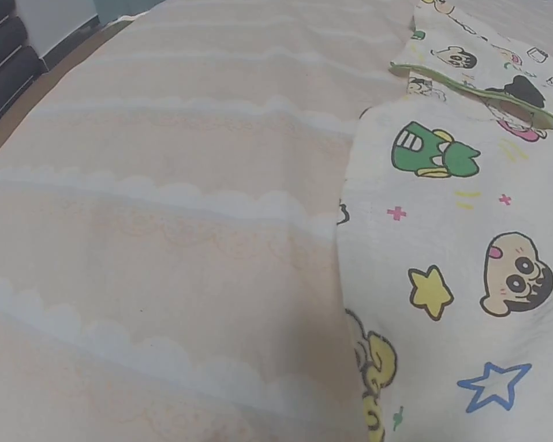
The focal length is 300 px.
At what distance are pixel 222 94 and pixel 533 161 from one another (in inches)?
8.33

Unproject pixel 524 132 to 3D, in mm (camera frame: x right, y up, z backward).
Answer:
(158, 71, -157)

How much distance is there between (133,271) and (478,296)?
15.7cm

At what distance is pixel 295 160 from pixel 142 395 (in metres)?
0.133

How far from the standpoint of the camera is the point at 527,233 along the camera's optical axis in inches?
4.55

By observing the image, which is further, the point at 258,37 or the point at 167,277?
the point at 258,37

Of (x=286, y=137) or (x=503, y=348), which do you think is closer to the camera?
(x=503, y=348)

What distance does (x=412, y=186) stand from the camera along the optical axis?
5.56 inches

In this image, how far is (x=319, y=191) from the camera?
15.4 cm

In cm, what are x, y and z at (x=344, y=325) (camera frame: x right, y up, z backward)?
(2.6, -4.1, -11.1)

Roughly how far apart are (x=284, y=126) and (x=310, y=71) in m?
0.073

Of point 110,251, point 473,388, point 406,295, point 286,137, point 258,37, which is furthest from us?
point 258,37

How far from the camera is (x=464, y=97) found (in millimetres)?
193

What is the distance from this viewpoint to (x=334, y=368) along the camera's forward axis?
10.1 cm

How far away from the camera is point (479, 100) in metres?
0.189

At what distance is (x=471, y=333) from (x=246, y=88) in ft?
0.700

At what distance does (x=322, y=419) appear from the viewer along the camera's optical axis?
0.091 metres

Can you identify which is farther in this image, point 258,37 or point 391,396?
point 258,37

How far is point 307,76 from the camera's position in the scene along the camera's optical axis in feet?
0.742

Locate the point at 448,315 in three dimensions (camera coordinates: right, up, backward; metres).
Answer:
(0.067, -0.036, -0.100)

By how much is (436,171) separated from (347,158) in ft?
0.162

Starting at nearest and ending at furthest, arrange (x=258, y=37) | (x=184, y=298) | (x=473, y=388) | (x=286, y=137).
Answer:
1. (x=473, y=388)
2. (x=184, y=298)
3. (x=286, y=137)
4. (x=258, y=37)

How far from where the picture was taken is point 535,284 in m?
0.100
